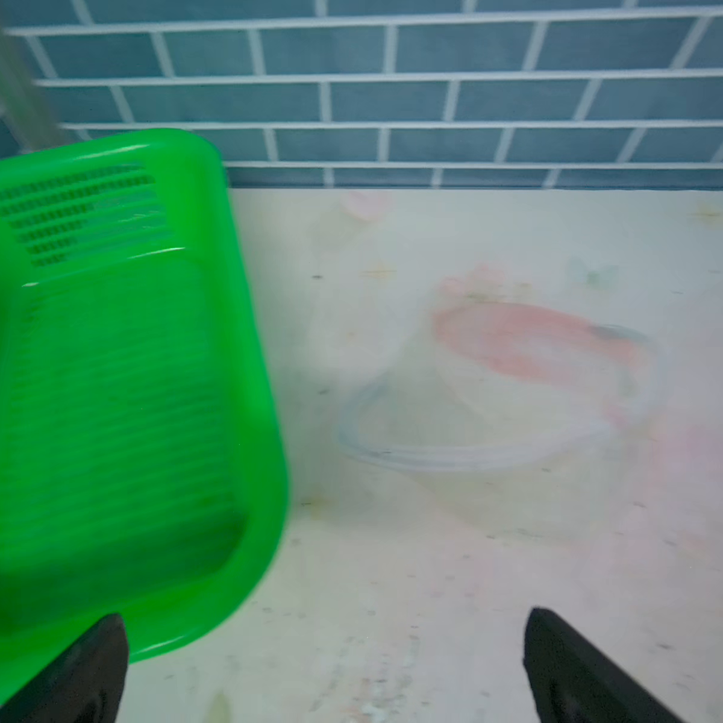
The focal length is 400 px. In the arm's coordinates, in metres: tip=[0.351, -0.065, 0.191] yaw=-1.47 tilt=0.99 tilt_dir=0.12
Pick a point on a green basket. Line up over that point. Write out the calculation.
Green basket: at (32, 475)
Where the gripper would land: (331, 636)
Gap right in the image ≈ -0.225 m
Gap up in the image ≈ 0.101 m
Image right, in the arm's axes = (cos(yaw), sin(yaw)) = (cos(-1.47), sin(-1.47)) = (0.101, -0.995)
Image up, in the arm's axes = (-sin(yaw), cos(yaw)) = (0.995, 0.101)
Move = gap right × image right + gap up × image up = -0.225 × (0.101, -0.995) + 0.101 × (0.995, 0.101) = (0.078, 0.234) m
Goal = tip + move = (0.351, -0.065) + (0.078, 0.234) = (0.429, 0.169) m
Length of the move = √(0.078² + 0.234²) = 0.247 m
Lined up already (within 0.02 m)? 0.247 ≥ 0.02, so no
